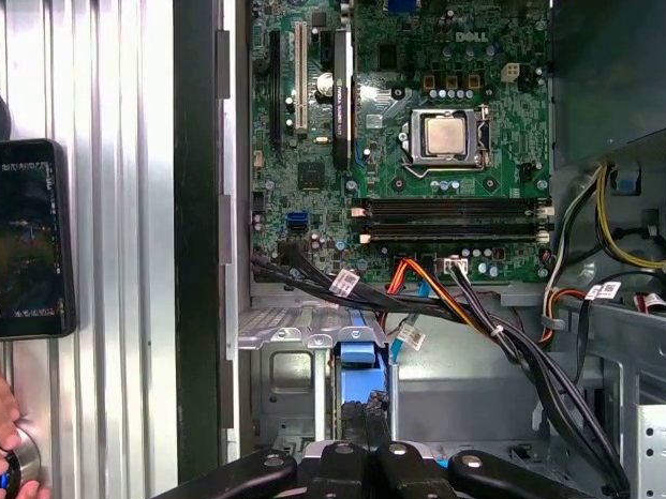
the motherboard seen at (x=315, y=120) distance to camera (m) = 0.346
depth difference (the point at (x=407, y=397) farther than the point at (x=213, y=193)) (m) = 0.175
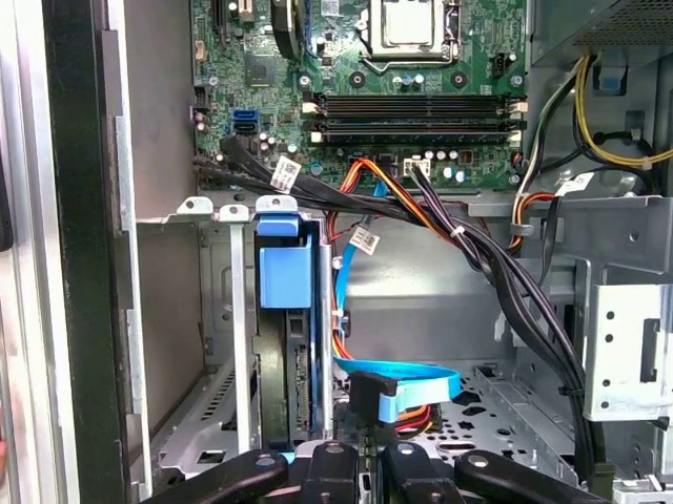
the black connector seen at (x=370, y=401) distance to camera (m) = 0.169
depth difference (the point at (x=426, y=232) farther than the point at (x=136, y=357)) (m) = 0.166
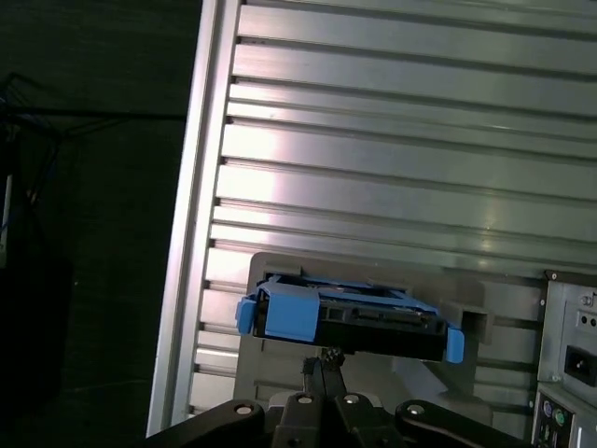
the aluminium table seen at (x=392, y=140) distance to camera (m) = 0.348
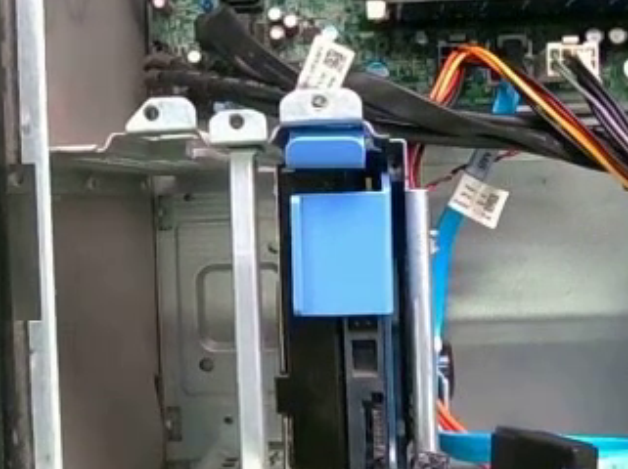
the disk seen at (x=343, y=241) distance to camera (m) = 0.164
